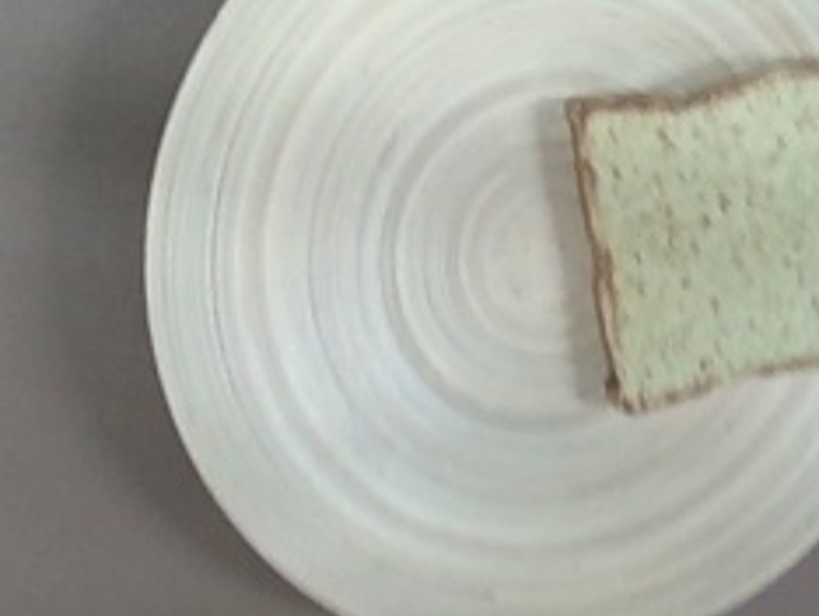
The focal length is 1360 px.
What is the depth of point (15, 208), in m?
0.45
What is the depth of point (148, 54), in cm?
45.4
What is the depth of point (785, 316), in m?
0.51
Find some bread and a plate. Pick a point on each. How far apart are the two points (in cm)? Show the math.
Bread: pixel (775, 225), depth ≈ 49.7 cm
Plate: pixel (379, 299), depth ≈ 48.9 cm
Gap across the image ≈ 14.7 cm
Depth gap = 49.7 - 48.9 = 0.8 cm
Total distance = √(gap across the image² + depth gap²) = √(14.7² + 0.8²) = 14.7 cm
